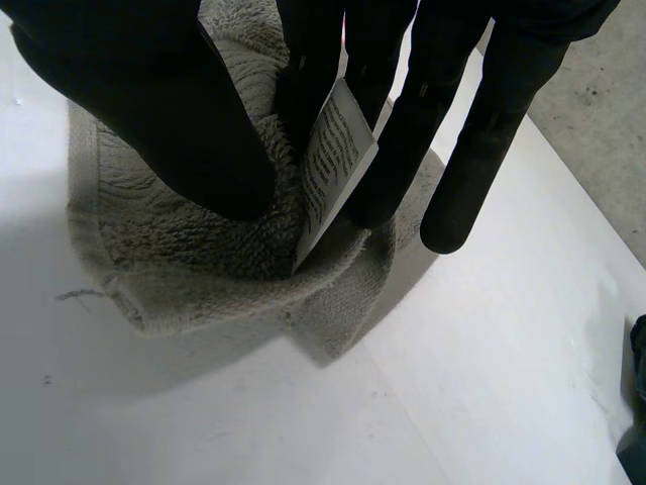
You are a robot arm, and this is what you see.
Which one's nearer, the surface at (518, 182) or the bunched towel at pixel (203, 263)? Comparing how far the surface at (518, 182) and the bunched towel at pixel (203, 263) are from the camera, the nearer is the bunched towel at pixel (203, 263).
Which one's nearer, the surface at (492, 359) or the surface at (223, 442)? Comparing how far the surface at (492, 359) and the surface at (223, 442) are from the camera, the nearer is the surface at (223, 442).
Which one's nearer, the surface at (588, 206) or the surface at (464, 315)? Comparing how far the surface at (588, 206) and the surface at (464, 315) are from the camera, the nearer is the surface at (464, 315).
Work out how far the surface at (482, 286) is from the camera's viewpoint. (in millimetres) From the viewpoint of this photo, the surface at (482, 286) is 243 mm away.
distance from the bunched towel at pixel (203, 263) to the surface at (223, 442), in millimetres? The bunched towel at pixel (203, 263) and the surface at (223, 442) sit about 55 mm from each other.
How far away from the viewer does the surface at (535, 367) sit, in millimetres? Relative to the camera, the surface at (535, 367) sits at a depth of 233 mm.
